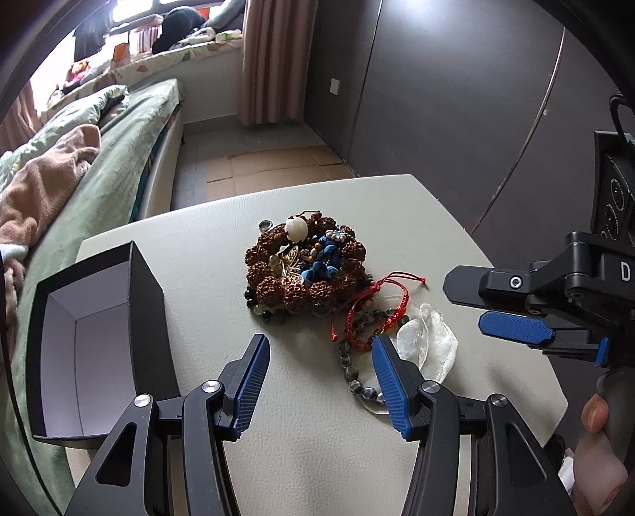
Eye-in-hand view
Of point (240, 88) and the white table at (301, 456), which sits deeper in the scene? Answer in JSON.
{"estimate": "point (240, 88)"}
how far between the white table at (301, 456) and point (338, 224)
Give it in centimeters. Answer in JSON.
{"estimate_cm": 19.4}
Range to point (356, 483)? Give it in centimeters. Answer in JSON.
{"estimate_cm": 10.5}
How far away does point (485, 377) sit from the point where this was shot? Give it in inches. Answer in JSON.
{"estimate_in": 5.9}
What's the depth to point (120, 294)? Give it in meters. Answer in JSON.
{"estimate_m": 0.140}
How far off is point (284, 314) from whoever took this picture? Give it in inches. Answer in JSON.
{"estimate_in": 6.6}
